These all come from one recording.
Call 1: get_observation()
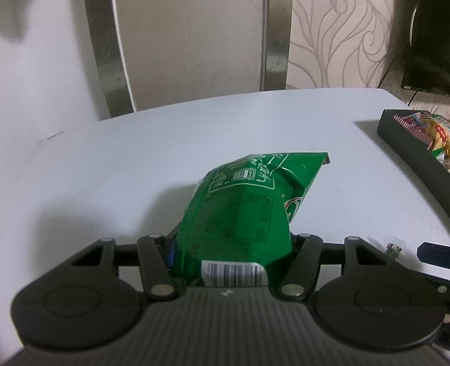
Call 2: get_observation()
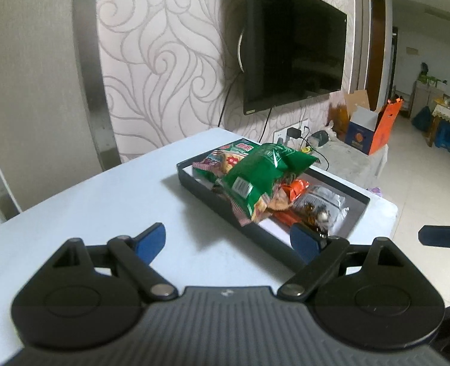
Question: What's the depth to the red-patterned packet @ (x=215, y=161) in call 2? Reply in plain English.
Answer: The z-distance from the camera to the red-patterned packet @ (x=215, y=161) in call 2 is 0.393 metres.

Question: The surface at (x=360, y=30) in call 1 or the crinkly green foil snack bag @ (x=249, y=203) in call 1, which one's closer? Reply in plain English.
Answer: Looking at the crinkly green foil snack bag @ (x=249, y=203) in call 1 and the surface at (x=360, y=30) in call 1, what sits nearer the lens is the crinkly green foil snack bag @ (x=249, y=203) in call 1.

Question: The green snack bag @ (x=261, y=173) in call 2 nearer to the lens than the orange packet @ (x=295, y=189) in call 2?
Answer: Yes

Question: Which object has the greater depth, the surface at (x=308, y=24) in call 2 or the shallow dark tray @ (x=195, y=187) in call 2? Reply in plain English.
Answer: Of the surface at (x=308, y=24) in call 2 and the shallow dark tray @ (x=195, y=187) in call 2, the more distant from the viewpoint is the surface at (x=308, y=24) in call 2.

